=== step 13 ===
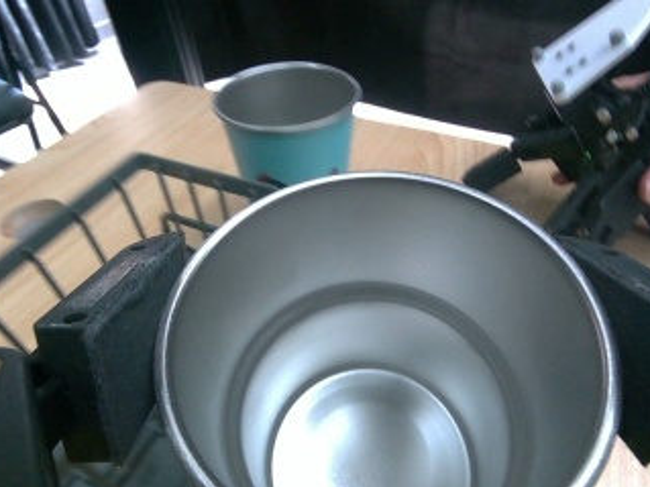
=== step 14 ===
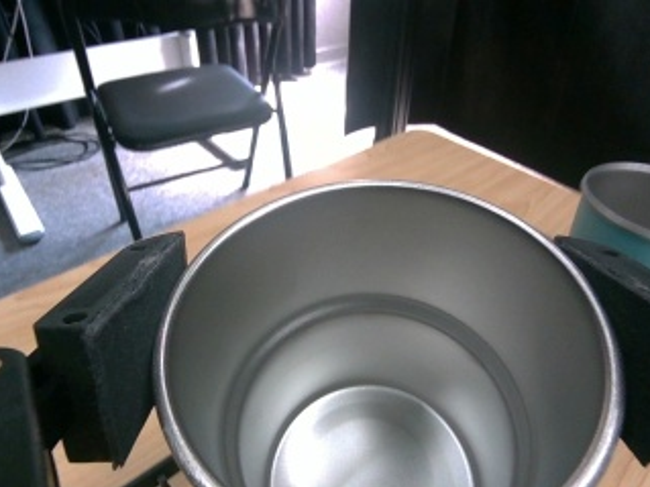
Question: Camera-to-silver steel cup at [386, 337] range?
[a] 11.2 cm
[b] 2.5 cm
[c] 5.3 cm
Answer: [a] 11.2 cm

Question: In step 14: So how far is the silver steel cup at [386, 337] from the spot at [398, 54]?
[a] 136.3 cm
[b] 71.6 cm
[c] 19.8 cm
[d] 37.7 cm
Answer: [a] 136.3 cm

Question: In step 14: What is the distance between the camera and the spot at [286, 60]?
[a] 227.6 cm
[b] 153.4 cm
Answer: [a] 227.6 cm

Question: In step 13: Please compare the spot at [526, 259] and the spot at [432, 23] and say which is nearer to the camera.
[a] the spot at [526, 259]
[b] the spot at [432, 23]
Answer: [a] the spot at [526, 259]

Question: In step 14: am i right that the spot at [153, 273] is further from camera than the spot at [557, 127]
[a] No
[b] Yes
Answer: [a] No

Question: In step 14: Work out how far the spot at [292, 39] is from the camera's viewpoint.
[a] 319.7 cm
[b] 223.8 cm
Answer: [b] 223.8 cm

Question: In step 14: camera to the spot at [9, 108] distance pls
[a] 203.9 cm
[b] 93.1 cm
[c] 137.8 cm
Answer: [c] 137.8 cm

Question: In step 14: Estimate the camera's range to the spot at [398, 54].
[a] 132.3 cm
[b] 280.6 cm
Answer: [a] 132.3 cm

